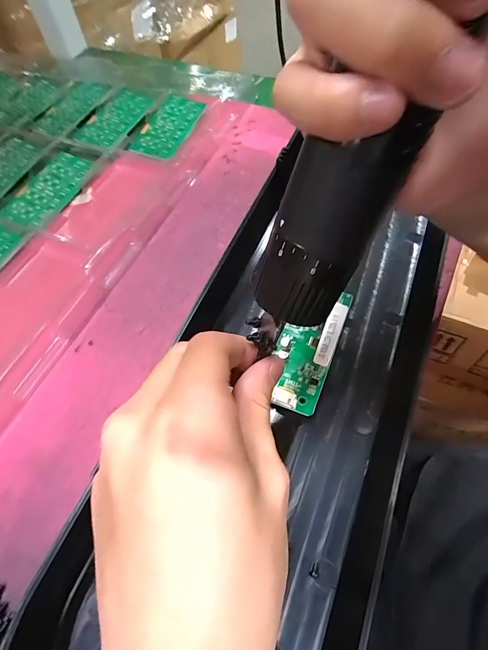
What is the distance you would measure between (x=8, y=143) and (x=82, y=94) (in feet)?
0.358

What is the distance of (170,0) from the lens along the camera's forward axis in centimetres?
116.5

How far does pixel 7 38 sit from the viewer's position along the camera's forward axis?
0.837m

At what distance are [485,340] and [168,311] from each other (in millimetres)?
489

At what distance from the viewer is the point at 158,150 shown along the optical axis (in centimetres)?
37.3

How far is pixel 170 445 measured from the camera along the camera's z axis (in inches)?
4.12

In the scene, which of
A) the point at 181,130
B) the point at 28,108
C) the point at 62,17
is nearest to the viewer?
the point at 181,130

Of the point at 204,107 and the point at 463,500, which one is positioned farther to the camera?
the point at 204,107

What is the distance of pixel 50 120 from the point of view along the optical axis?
0.422 m

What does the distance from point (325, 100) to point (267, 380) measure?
4.18 inches

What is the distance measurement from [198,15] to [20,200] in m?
1.342

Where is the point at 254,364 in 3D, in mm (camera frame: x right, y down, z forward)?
(5, 18, 164)

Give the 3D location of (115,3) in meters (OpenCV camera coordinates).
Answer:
(-0.353, -0.884, 1.008)

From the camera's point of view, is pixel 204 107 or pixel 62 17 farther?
pixel 62 17

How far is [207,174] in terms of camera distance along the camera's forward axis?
35.3 centimetres

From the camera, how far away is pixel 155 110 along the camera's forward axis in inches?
15.88

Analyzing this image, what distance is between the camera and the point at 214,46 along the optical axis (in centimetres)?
141.8

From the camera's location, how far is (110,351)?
0.863 ft

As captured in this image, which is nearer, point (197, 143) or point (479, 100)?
point (479, 100)

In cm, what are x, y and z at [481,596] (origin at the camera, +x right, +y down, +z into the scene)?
(18.8, 21.5, 29.0)

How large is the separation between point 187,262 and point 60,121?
273mm

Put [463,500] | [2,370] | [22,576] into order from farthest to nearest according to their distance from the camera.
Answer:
[463,500]
[2,370]
[22,576]

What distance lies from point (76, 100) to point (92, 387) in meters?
0.373
